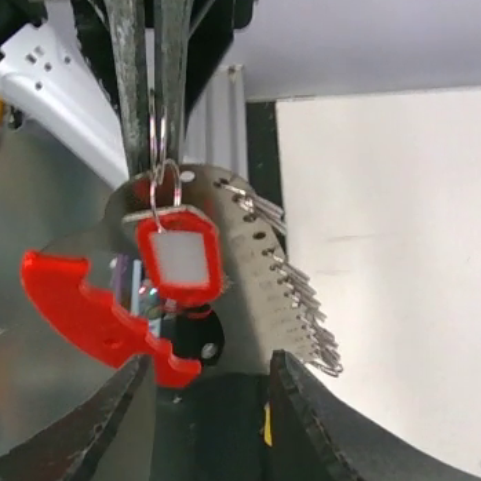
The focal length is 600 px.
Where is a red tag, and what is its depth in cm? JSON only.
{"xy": [179, 246], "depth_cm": 17.2}
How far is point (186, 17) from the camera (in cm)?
15.9
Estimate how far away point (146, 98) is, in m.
0.156
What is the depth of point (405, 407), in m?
0.552
